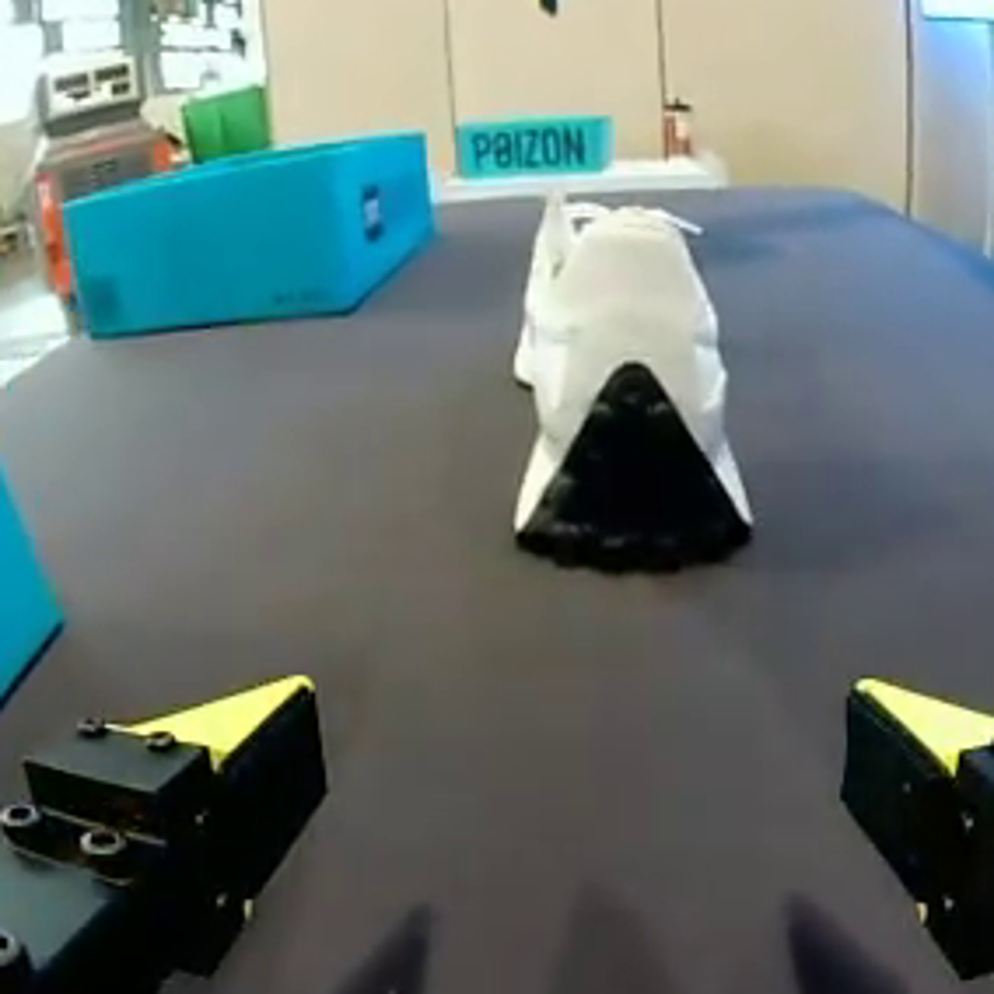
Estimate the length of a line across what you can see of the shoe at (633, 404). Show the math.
True size ≈ 12.9 cm
Edges: (633, 208), (633, 568)
Apparent size = 568 − 208 = 360 px
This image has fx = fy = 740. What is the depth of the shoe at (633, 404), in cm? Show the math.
Distance = focal length × true size / apparent size = 740 × 12.9 / 360 = 26.5 cm
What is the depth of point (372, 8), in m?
2.375
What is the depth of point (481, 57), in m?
2.382
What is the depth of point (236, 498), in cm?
33.3
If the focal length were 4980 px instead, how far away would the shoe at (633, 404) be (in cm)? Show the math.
Distance = focal length × true size / apparent size = 4980 × 12.9 / 360 = 178.4 cm
